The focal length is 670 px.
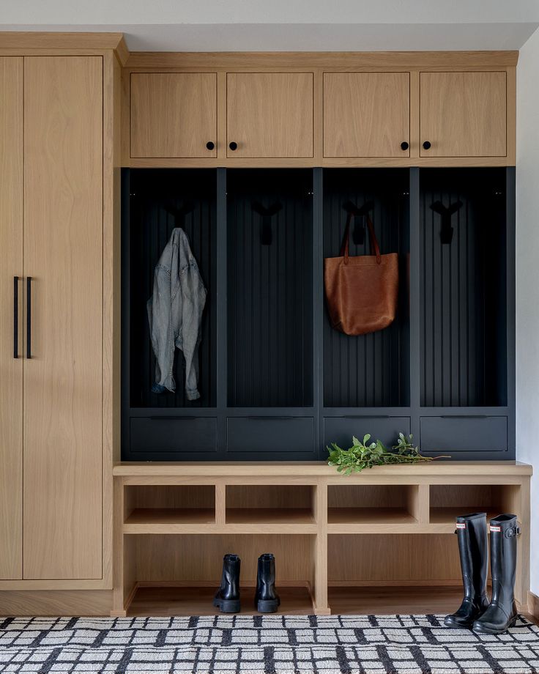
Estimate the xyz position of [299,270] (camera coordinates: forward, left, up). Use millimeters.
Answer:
(3480, -159, 347)

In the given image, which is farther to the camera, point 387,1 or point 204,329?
point 204,329

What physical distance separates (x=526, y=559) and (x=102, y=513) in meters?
1.86

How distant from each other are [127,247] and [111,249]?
22cm

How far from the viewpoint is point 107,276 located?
114 inches

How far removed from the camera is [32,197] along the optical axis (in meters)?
2.88

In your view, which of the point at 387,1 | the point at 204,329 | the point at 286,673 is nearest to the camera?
the point at 286,673

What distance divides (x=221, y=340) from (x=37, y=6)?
1.62 meters

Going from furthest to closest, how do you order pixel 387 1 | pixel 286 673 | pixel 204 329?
pixel 204 329 → pixel 387 1 → pixel 286 673

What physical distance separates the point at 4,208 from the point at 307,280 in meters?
1.47

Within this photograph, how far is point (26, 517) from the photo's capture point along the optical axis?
2.84 m

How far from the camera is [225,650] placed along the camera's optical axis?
2488mm

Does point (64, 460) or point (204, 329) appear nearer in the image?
point (64, 460)

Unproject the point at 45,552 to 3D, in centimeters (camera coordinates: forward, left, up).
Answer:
(284, 96, -92)

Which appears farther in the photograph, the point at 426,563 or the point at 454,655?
the point at 426,563

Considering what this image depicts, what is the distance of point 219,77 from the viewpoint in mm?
3121

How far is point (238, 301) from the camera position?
3461 mm

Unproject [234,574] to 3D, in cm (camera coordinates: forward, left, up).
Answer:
(293, 15, -105)

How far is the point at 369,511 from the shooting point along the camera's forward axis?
3201 mm

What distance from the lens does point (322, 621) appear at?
2.79 meters

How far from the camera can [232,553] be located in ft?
10.8

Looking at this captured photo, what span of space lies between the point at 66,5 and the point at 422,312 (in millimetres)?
2169

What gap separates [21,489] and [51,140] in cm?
151
